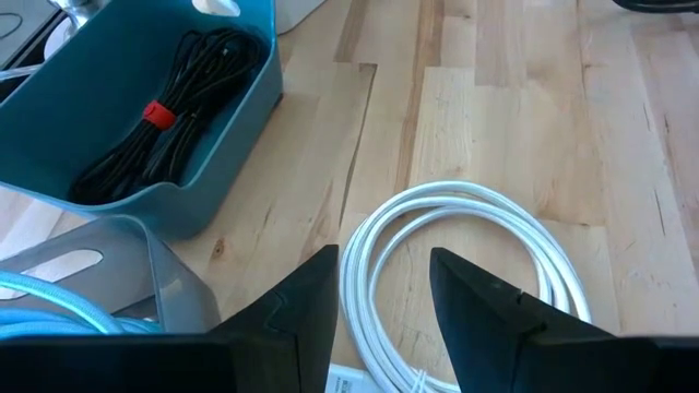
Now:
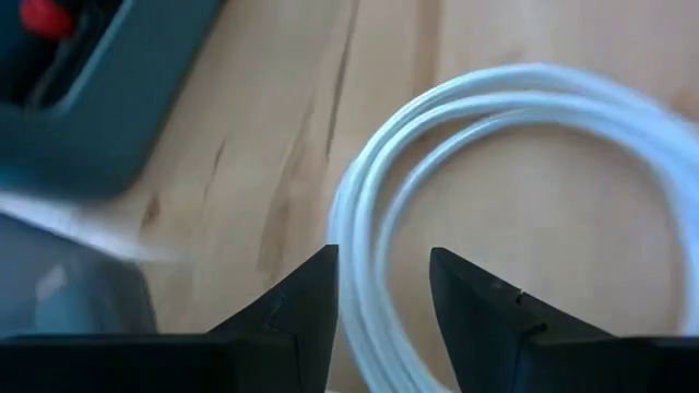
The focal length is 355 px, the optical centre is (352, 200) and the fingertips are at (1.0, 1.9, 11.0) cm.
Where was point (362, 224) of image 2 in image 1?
[363, 265]
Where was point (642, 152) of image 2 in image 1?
[521, 237]
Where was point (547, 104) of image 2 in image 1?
[472, 204]
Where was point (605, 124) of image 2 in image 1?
[501, 222]
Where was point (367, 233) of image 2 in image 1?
[366, 271]
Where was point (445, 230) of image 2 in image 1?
[411, 273]
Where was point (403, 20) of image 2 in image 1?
[391, 143]
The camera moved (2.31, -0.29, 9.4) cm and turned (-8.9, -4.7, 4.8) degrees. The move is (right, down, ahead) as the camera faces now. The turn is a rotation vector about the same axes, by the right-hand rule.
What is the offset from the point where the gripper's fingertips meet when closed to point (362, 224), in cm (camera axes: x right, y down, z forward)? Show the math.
Same point in image 1: (363, 265)
Lens distortion: small
Without the rotation = (363, 265) rotated by (8.9, 4.7, -4.8) degrees = (395, 207)
Parallax in x = 395 − 362 = 33 px
Pixels from centre = 395 − 352 = 43 px
Depth = (focal length × move right − pixels from centre × move ahead) / parallax = (355 × 2.31 − 43 × 9.4) / 33 = (820.05 − 404.2) / 33 = 415.85 / 33 = 12.6 cm
Right of the camera = (x − centre x) × depth / focal length = (362 − 352) × 12.6 / 355 = 0.4 cm
Down from the camera = (y − centre y) × depth / focal length = (224 − 200) × 12.6 / 355 = 0.9 cm
Offset = (right, down, depth) − fingertips = (0.4, 0.9, 12.6) − (1.0, 1.9, 11.0) = (-0.6, -1.0, 1.6) cm
Between the fingers? no
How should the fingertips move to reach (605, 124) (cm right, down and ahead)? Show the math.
Same point in image 1: (501, 222)
Lens distortion: small
Without the rotation = (501, 222) rotated by (8.9, 4.7, -4.8) degrees = (537, 152)
Parallax in x = 537 − 605 = -68 px
Pixels from centre = 537 − 352 = 185 px
Depth = (focal length × move right − pixels from centre × move ahead) / parallax = (355 × 2.31 − 185 × 9.4) / (-68) = (820.05 − 1739) / (-68) = -918.95 / (-68) = 13.5 cm
Right of the camera ≈ 9.8 cm
Down from the camera ≈ -2.9 cm
Offset = (right, down, depth) − fingertips = (9.8, -2.9, 13.5) − (1.0, 1.9, 11.0) = (8.8, -4.8, 2.5) cm
Between the fingers? no
